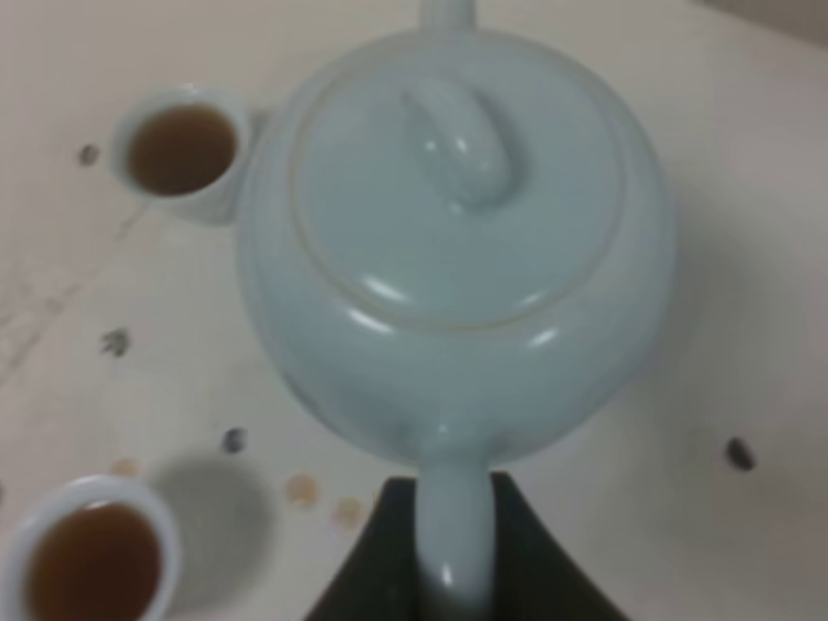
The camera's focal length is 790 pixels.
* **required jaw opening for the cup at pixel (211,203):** 5.4 cm
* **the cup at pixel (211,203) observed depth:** 31.4 cm
